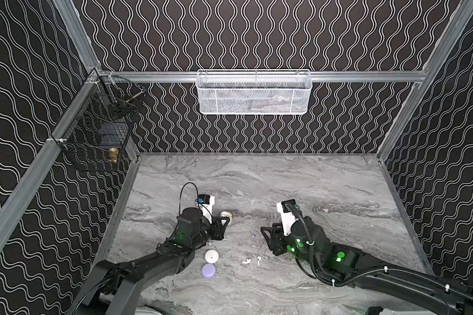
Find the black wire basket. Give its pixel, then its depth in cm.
(95, 131), 95.2 cm
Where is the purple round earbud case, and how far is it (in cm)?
(209, 269), 87.4 cm
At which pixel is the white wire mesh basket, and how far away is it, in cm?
(275, 95), 96.7 cm
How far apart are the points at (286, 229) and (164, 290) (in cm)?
46.5
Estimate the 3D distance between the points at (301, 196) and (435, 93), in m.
0.603
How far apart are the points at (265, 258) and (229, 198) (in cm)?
28.9
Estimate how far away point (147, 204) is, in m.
1.055
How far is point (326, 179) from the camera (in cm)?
113.9
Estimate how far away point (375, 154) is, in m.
1.260
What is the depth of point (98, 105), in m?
0.993
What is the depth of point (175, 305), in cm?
82.0
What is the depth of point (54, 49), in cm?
75.2
